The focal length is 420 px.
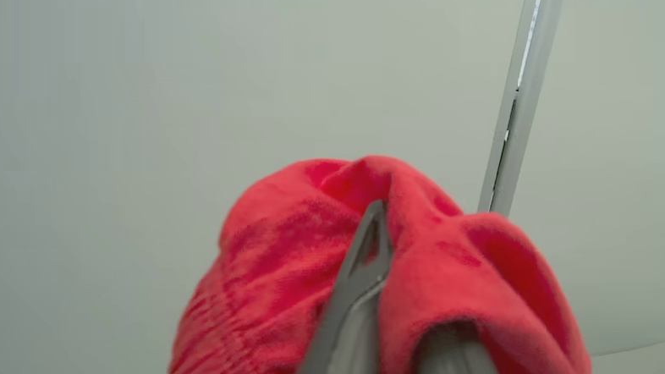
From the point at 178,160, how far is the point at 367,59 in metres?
0.298

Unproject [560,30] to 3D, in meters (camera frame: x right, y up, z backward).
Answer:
(0.419, 0.289, -0.714)

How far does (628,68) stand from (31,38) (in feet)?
3.281

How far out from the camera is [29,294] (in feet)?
1.784

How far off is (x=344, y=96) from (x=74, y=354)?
0.509 meters

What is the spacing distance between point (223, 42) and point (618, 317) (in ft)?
3.816

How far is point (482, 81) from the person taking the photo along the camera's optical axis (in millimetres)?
689

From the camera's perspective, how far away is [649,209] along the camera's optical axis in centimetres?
94.9

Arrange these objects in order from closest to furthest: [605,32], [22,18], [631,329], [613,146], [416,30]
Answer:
1. [22,18]
2. [416,30]
3. [605,32]
4. [613,146]
5. [631,329]

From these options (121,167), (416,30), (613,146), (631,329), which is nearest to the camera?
(121,167)

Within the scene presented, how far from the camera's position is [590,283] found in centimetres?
94.3

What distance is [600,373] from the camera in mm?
564

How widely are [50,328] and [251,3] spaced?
19.29 inches

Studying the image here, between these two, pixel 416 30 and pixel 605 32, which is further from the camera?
pixel 605 32

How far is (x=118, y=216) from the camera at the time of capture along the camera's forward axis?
1.821ft

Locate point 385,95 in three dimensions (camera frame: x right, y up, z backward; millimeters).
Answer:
(84, 143, -635)

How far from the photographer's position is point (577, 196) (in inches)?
33.42

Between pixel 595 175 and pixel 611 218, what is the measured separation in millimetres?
142

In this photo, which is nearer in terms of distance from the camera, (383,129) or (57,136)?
(57,136)

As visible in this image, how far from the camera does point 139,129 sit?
0.537m

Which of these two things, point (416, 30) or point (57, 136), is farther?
point (416, 30)

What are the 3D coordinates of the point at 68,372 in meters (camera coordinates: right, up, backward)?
(-0.352, -0.249, -0.582)

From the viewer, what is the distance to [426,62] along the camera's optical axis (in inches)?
25.37
